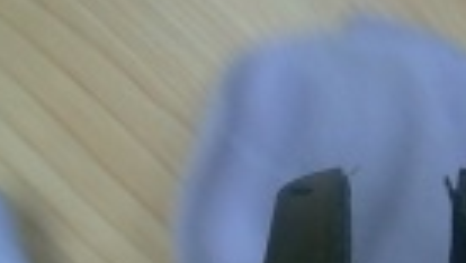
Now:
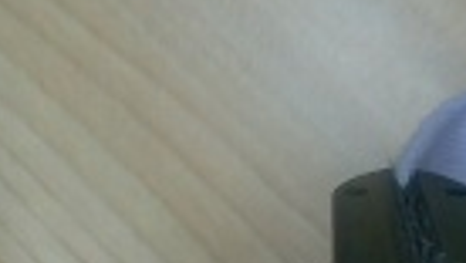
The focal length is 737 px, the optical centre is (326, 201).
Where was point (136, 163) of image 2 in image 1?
[25, 78]
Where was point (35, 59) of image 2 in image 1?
out of view
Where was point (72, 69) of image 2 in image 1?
out of view
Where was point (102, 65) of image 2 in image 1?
out of view
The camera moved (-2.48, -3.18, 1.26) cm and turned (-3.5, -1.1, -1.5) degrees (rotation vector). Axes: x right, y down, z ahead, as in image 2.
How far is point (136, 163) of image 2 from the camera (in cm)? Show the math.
Same point in image 1: (25, 78)
Lens distortion: small
Without the rotation = (25, 78) rotated by (3.5, 1.1, 1.5) degrees = (42, 25)
Disparity in y = 25 - 163 = -138 px
Pixels from centre = 25 - 201 = -176 px
Depth = (focal length * move down - pixels from centre * move ahead) / disparity = (737 * (-3.18) - (-176) * 1.26) / (-138) = (-2343.66 - (-221.76)) / (-138) = -2121.9 / (-138) = 15.4 cm
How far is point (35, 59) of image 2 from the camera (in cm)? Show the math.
Same point in image 1: out of view, so can't triangulate
Depth ≈ 16.0 cm
